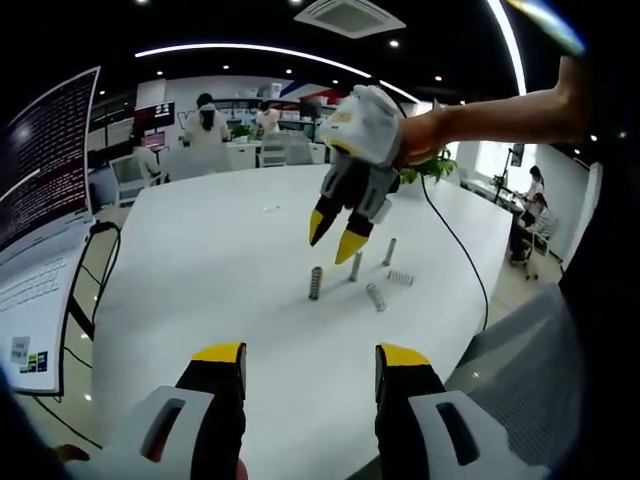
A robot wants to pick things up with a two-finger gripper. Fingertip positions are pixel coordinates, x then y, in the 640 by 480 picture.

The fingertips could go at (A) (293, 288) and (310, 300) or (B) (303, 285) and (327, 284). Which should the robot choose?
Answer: B

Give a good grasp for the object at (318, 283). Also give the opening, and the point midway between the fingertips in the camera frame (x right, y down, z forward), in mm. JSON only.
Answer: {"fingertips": [[301, 282], [330, 287]], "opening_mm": 43, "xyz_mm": [1, 52, 310]}

